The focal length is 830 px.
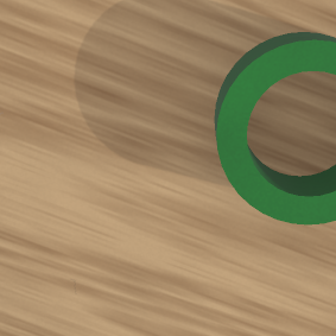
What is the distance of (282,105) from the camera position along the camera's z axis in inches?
8.77

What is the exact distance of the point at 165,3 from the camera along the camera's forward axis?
8.52 inches

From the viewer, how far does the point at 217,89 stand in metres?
0.222

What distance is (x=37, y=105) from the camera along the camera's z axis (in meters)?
0.225

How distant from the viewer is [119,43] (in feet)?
0.720

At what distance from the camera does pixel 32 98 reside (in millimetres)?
224

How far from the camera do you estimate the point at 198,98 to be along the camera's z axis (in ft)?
0.731
